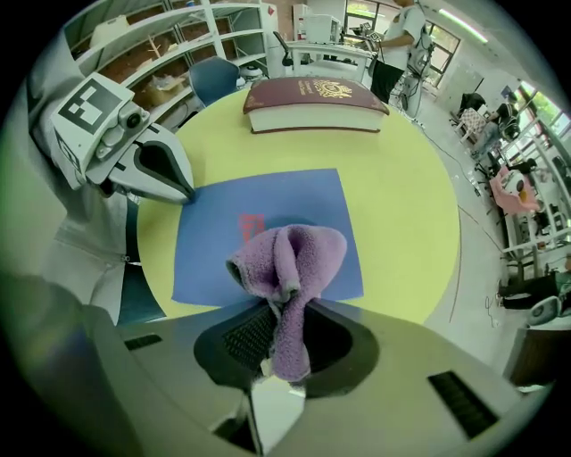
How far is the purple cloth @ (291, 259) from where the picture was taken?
It's 0.108 m away.
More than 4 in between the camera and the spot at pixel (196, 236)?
Yes
